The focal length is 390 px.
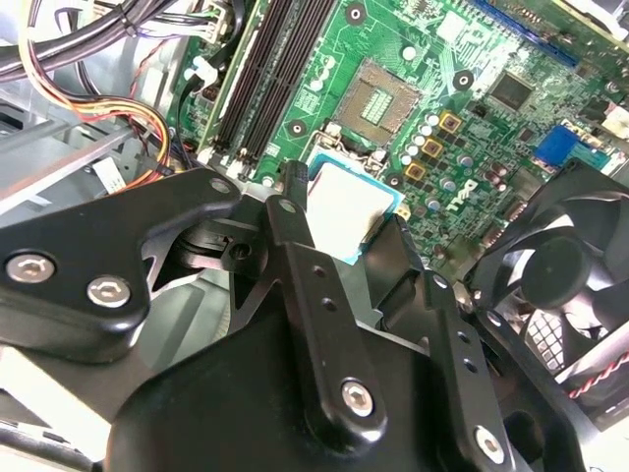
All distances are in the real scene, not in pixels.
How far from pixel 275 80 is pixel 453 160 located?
0.414 feet

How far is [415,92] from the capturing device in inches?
9.34

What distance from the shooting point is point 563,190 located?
0.200 metres

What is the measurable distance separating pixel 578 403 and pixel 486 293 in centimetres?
7.3

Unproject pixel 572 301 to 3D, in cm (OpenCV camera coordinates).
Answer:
(11.2, 2.9, 16.7)

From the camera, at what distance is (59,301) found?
61 millimetres

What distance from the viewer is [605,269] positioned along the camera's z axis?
163mm

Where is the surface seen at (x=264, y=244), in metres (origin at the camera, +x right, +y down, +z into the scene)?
(-0.014, 0.003, 0.112)

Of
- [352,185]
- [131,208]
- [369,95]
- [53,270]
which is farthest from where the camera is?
[369,95]

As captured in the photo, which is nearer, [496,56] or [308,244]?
[308,244]

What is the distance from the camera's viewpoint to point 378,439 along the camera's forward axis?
0.062 meters

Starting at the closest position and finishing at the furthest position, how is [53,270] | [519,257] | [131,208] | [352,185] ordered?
1. [53,270]
2. [131,208]
3. [352,185]
4. [519,257]

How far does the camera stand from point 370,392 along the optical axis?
0.066 m

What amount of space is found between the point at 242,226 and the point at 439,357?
0.061 metres

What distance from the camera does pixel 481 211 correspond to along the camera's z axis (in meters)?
0.274

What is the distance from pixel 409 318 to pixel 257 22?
17.0 cm

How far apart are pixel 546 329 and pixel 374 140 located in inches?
5.71

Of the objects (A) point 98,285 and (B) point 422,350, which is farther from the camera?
(B) point 422,350

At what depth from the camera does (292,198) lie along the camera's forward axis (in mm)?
127

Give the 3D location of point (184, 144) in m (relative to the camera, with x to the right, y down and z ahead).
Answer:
(-0.086, -0.060, 0.259)

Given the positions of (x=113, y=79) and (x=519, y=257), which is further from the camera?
(x=113, y=79)

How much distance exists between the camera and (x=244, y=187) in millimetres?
283

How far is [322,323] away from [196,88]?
0.689 ft
